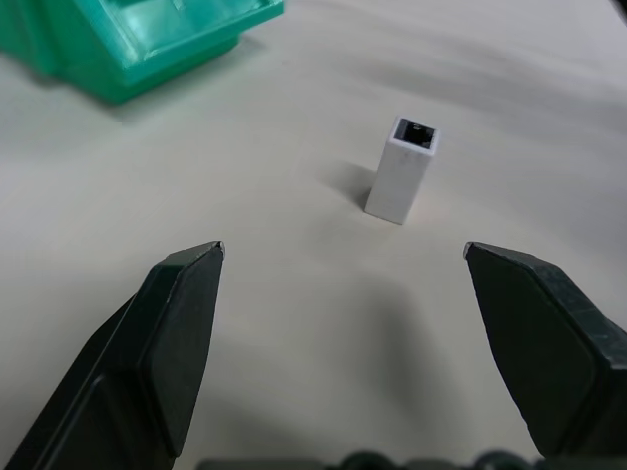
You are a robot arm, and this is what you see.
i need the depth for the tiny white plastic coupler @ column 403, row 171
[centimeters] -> 13.9
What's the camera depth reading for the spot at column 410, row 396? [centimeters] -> 10.2
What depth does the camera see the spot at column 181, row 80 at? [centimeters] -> 20.1
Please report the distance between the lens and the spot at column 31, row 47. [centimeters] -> 17.2
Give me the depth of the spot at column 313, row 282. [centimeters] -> 12.6
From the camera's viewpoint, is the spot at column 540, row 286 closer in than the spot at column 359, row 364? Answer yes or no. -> yes
